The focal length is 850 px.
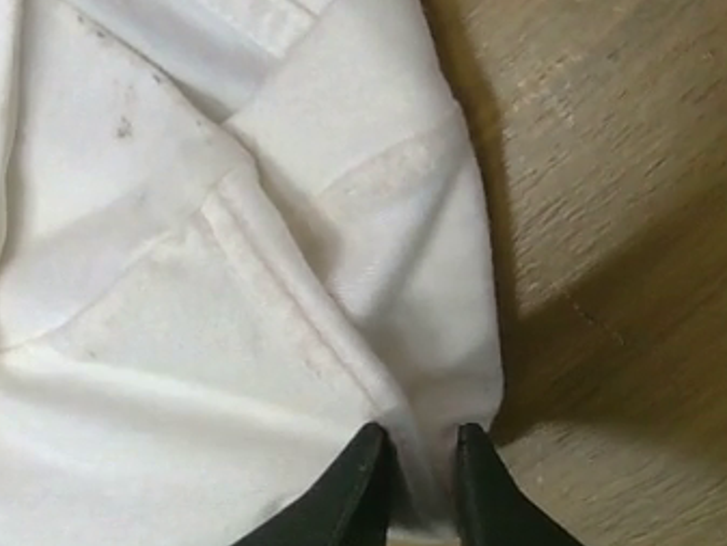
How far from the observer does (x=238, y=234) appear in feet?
0.51

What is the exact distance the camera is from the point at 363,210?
143 millimetres

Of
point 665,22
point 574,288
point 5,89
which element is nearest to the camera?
point 665,22

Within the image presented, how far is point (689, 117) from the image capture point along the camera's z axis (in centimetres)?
11.9

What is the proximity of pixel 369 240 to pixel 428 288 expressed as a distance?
0.01 metres

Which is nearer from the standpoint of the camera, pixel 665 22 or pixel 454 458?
pixel 665 22

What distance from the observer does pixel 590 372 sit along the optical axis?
14.1 cm

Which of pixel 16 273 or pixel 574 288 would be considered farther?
pixel 16 273

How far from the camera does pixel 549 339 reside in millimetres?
142

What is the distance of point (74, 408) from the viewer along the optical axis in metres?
0.19

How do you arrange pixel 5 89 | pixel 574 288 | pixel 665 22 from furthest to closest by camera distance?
pixel 5 89, pixel 574 288, pixel 665 22

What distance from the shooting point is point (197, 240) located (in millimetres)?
161

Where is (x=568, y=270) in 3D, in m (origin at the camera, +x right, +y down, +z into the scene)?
(0.034, 0.000, 0.136)

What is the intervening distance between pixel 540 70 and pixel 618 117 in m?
0.01

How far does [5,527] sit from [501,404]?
0.443 feet

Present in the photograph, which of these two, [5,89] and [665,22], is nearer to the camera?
[665,22]

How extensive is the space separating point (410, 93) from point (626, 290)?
4.6 centimetres

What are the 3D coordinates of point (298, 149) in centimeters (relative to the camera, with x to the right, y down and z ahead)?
(-1.1, -2.1, 14.7)

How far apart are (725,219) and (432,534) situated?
82 millimetres

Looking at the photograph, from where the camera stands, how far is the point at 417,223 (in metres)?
0.14

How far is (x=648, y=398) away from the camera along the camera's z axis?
5.40 inches

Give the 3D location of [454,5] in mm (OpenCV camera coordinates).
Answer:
(14, -41, 131)

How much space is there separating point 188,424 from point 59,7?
82 millimetres
